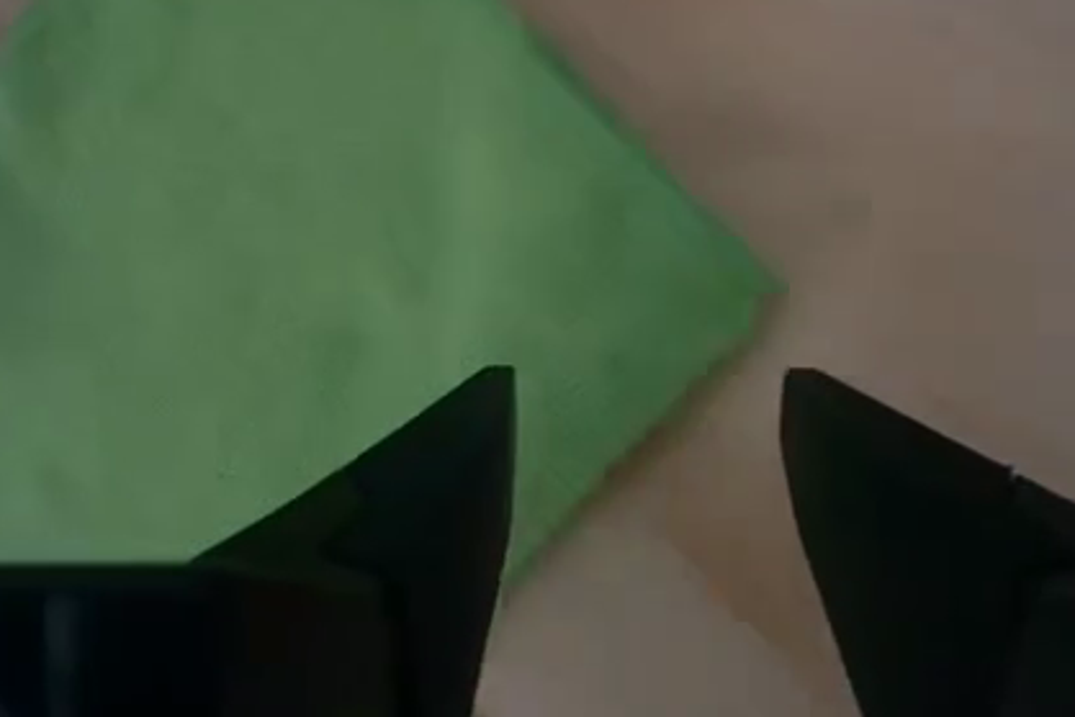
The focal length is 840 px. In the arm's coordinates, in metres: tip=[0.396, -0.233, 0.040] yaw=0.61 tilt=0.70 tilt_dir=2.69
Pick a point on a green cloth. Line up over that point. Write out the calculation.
Green cloth: at (271, 199)
Where the gripper would land: (739, 433)
Offset right in the picture ≈ -0.107 m
Offset up in the picture ≈ 0.055 m
Picture right, in the arm's axes = (cos(yaw), sin(yaw)) = (cos(0.61), sin(0.61)) = (0.820, 0.573)
Picture up, in the arm's axes = (-sin(yaw), cos(yaw)) = (-0.573, 0.820)
Move = offset right × picture right + offset up × picture up = -0.107 × (0.820, 0.573) + 0.055 × (-0.573, 0.820) = (-0.119, -0.016) m
Goal = tip + move = (0.396, -0.233) + (-0.119, -0.016) = (0.277, -0.249) m
Distance to move = √((-0.119)² + (-0.016)²) = 0.120 m
Lined up to begin with (within 0.02 m)? 0.120 ≥ 0.02, so no
